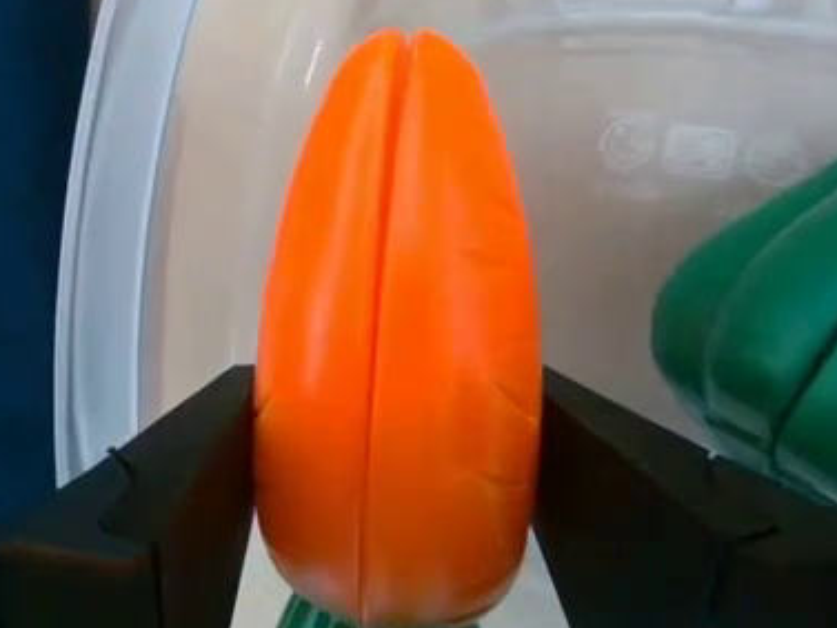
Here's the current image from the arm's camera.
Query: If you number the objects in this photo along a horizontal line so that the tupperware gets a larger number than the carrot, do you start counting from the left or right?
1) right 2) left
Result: 2) left
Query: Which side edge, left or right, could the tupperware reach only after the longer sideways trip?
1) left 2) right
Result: 1) left
